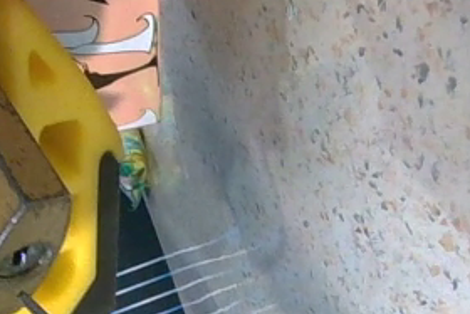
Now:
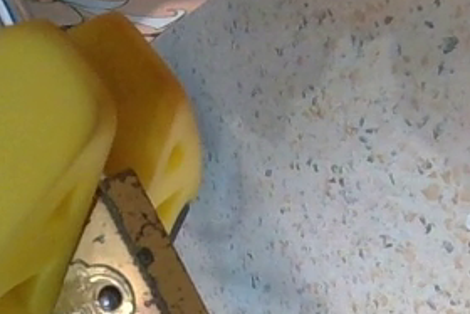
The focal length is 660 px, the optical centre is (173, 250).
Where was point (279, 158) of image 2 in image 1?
[310, 208]
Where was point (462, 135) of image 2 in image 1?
[459, 175]
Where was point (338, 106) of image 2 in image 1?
[343, 150]
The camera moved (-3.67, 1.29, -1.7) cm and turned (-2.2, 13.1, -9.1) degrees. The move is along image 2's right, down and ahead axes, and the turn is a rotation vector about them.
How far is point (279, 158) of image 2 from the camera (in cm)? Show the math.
In image 1: (310, 208)
Lens distortion: small
With the camera's turn undone = (310, 208) rotated by (2.2, -13.1, 9.1) degrees = (165, 194)
Parallax in x = 165 - 279 = -114 px
Pixels from centre = 165 - 173 = -8 px
Depth = (focal length * move right - pixels from centre * move ahead) / parallax = (660 * (-3.67) - (-8) * (-1.7)) / (-114) = (-2422.2 - 13.6) / (-114) = -2435.8 / (-114) = 21.4 cm
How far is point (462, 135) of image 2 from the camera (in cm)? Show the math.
In image 1: (459, 175)
Lens distortion: small
With the camera's turn undone = (459, 175) rotated by (2.2, -13.1, 9.1) degrees = (304, 187)
Parallax in x = 304 - 462 = -158 px
Pixels from centre = 304 - 173 = 131 px
Depth = (focal length * move right - pixels from centre * move ahead) / parallax = (660 * (-3.67) - 131 * (-1.7)) / (-158) = (-2422.2 - (-222.7)) / (-158) = -2199.5 / (-158) = 13.9 cm
